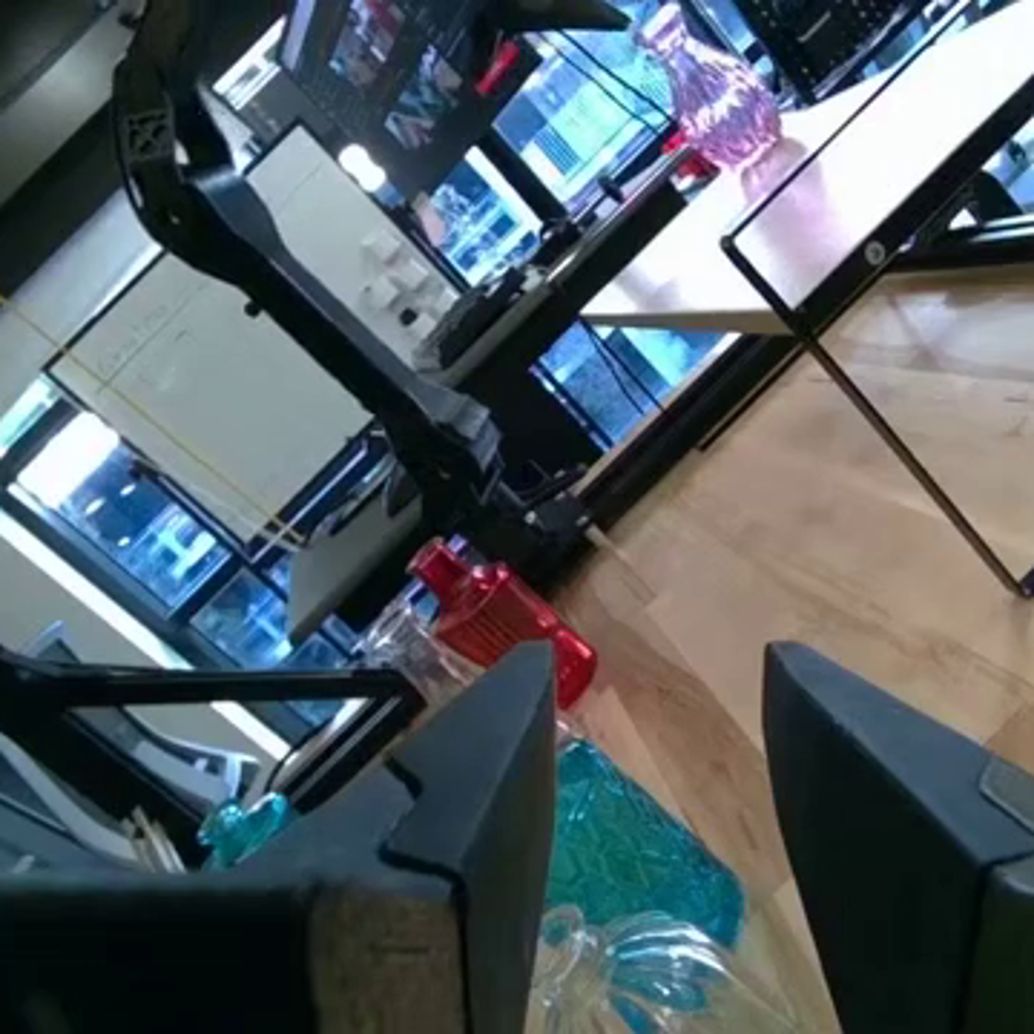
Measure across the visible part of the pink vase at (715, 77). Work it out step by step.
Physical size: about 5.2 cm
Endpoints: (677, 116), (736, 57)
Apparent size = sqrt((736 - 677)^2 + (116 - 57)^2) = 83 px
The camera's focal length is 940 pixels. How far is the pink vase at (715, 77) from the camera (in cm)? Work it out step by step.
Depth = focal length * physical size / apparent size = 940 * 5.2 / 83 = 58.9 cm
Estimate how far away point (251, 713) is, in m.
3.434
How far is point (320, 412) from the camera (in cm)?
338.6
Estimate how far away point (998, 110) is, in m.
0.316
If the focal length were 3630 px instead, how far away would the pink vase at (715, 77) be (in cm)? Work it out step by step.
Depth = focal length * physical size / apparent size = 3630 * 5.2 / 83 = 227.4 cm
